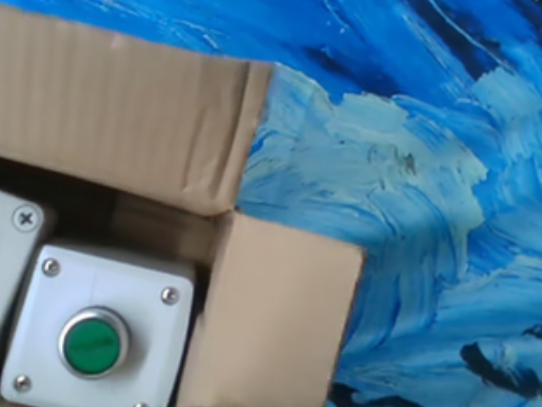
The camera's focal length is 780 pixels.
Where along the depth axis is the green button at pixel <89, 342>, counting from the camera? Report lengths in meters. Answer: 0.324 m, roughly.
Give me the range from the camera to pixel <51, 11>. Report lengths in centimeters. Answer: 41.1 cm.
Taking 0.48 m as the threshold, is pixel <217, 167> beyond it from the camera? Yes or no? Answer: No.
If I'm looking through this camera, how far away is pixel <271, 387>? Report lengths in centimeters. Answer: About 27.7 cm from the camera.
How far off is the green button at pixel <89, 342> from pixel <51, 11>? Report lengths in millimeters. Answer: About 187 mm, straight-line.
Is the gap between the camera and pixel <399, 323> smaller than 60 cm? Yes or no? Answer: Yes.
